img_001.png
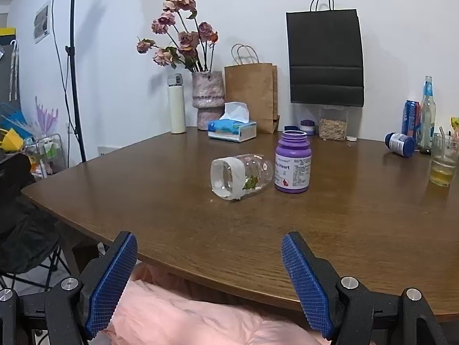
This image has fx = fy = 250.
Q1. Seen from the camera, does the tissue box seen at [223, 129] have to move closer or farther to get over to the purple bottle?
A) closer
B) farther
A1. A

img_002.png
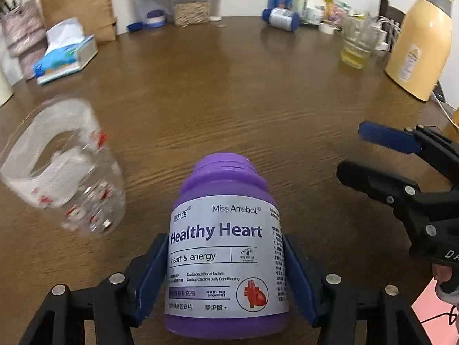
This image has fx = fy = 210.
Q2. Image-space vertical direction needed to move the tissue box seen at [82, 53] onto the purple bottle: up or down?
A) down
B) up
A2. A

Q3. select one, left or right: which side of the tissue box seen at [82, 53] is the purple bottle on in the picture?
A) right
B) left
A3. A

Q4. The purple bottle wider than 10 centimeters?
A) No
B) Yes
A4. A

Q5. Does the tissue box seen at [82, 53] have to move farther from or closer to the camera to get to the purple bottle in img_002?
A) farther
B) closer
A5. B

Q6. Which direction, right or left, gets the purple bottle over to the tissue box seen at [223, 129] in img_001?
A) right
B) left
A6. B

